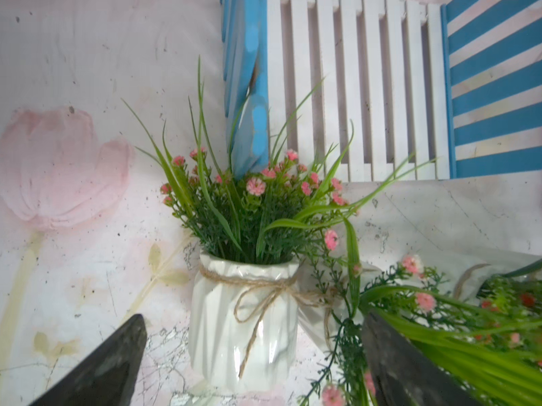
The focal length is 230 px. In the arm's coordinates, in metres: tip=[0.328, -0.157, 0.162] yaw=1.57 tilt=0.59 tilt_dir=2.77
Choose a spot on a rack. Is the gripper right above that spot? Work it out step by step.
Rack: pixel (355, 88)
Spot straight below the gripper: (234, 285)
Gap right in the picture ≈ 0.145 m
Gap up in the picture ≈ 0.176 m
Picture right, in the arm's axes = (cos(yaw), sin(yaw)) = (cos(1.57), sin(1.57)) = (0.001, 1.000)
Picture up, in the arm's axes = (-sin(yaw), cos(yaw)) = (-1.000, 0.001)
Move = gap right × picture right + gap up × picture up = 0.145 × (0.001, 1.000) + 0.176 × (-1.000, 0.001) = (-0.176, 0.145) m
Goal = tip + move = (0.328, -0.157) + (-0.176, 0.145) = (0.152, -0.012) m
Length of the move = √((-0.176)² + 0.145²) = 0.228 m
Lined up (within 0.02 m)? 0.228 ≥ 0.02, so no
